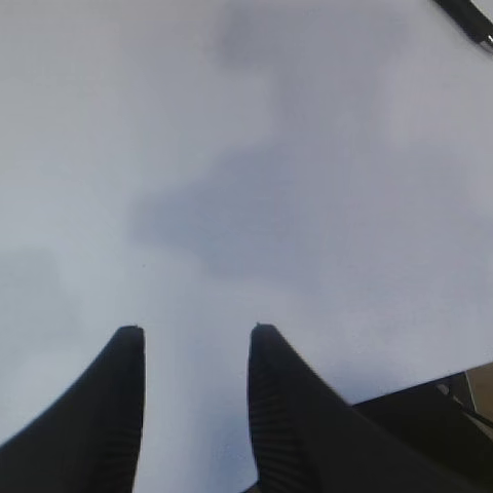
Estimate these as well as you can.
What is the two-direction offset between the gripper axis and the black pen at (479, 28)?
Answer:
right by 5.9 in, then up by 3.0 in
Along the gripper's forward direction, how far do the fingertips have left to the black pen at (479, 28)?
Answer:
7.5 in
